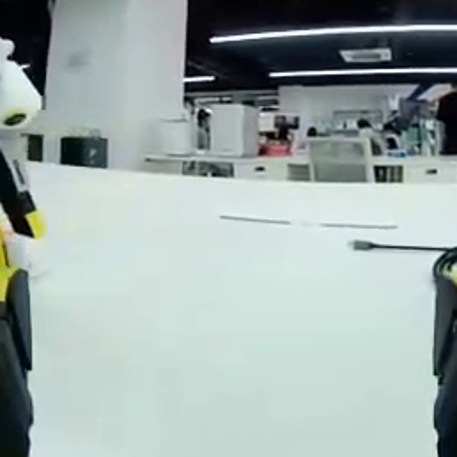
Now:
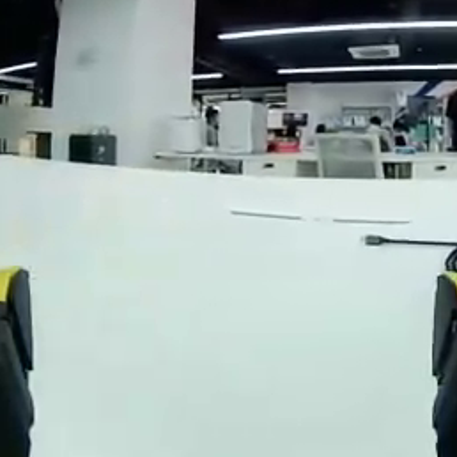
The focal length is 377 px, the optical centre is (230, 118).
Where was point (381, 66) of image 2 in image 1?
[373, 69]
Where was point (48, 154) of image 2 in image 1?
[40, 157]
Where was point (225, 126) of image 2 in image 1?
[217, 129]
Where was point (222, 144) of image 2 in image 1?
[213, 147]
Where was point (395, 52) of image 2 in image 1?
[387, 55]
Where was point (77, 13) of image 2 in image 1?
[69, 15]
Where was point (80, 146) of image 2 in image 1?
[72, 148]
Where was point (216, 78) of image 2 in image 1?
[208, 81]
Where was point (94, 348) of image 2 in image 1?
[80, 350]
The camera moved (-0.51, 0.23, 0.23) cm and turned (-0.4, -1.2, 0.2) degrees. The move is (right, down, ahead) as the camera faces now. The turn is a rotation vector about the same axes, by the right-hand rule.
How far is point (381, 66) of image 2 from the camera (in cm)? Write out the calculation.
Match in image 1: (373, 69)
Lens distortion: too large to triangulate
Depth by eye ≈ 505.8 cm
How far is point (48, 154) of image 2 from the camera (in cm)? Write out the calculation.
Match in image 1: (40, 157)
Lens distortion: too large to triangulate
Depth by eye ≈ 364.4 cm
